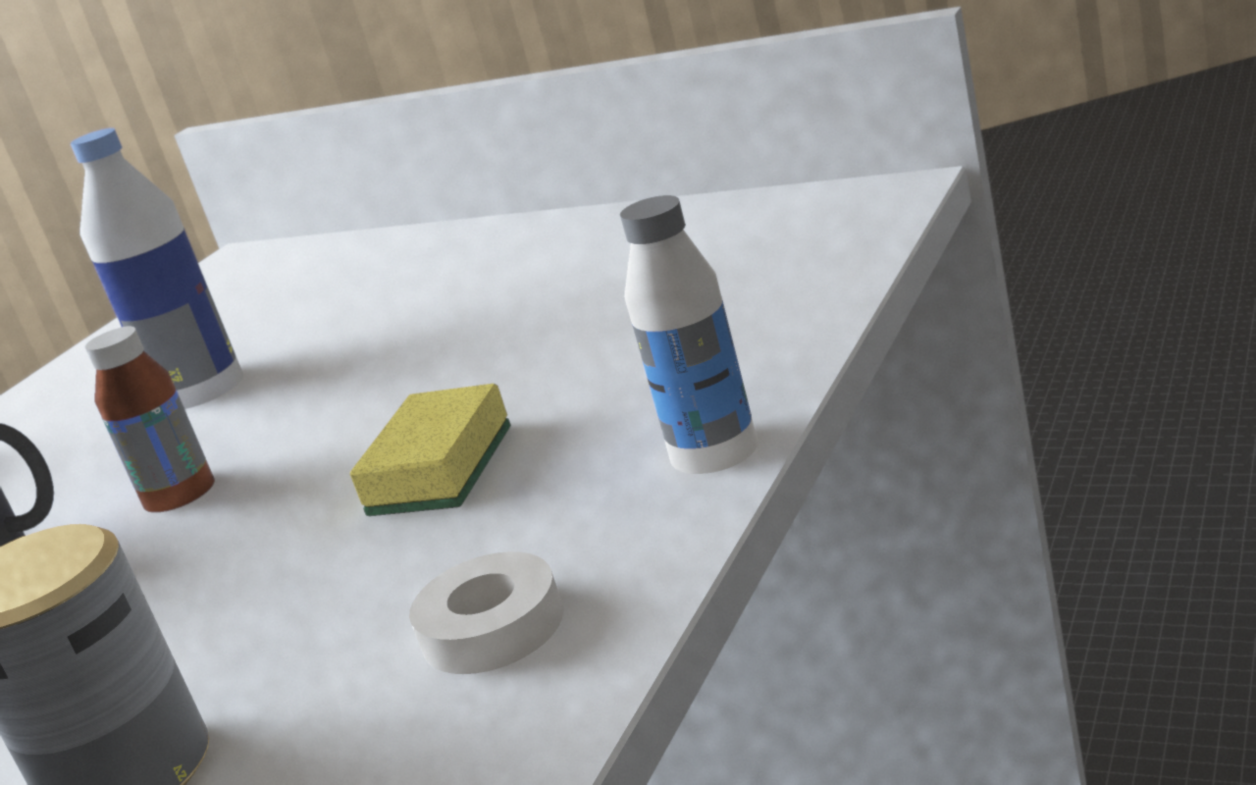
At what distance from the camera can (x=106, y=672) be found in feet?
1.938

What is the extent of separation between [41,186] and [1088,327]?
2.363m

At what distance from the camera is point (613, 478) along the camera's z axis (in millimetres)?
777

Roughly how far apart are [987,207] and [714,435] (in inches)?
16.84

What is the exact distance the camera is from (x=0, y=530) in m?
0.855

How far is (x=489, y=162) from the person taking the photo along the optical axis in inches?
48.38

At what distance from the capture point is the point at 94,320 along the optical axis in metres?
3.569

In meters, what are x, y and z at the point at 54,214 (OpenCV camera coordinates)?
(-1.341, -0.416, 3.455)

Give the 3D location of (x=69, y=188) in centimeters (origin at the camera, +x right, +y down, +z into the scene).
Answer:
(-129.8, -47.3, 343.3)

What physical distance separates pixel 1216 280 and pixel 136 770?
2270 millimetres

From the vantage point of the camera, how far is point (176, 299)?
3.291 feet

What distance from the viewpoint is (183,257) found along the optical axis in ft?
3.297

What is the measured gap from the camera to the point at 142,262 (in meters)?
0.986

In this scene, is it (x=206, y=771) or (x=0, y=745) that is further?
(x=0, y=745)

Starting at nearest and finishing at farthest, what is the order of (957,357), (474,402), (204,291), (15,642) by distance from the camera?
(15,642) → (474,402) → (204,291) → (957,357)

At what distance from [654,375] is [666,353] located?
0.018 m

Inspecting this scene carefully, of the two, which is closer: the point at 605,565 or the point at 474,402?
the point at 605,565
